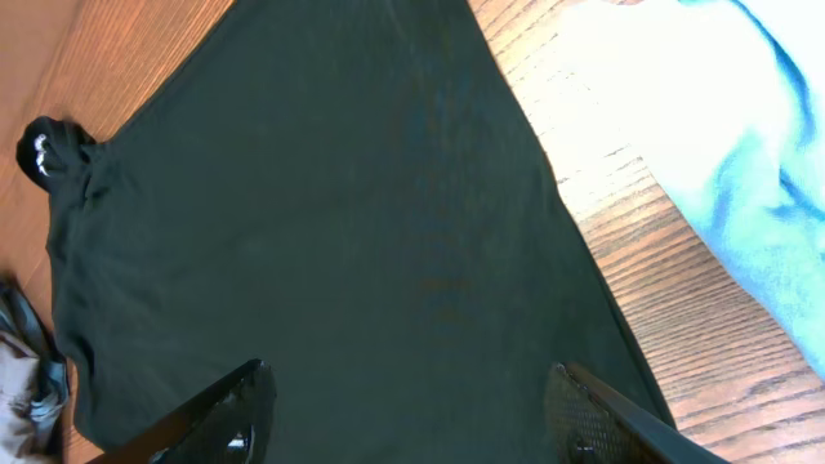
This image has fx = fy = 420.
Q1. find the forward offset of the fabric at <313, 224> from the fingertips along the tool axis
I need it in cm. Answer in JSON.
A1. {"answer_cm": 22.4}

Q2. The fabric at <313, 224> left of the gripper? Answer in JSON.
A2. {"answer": true}

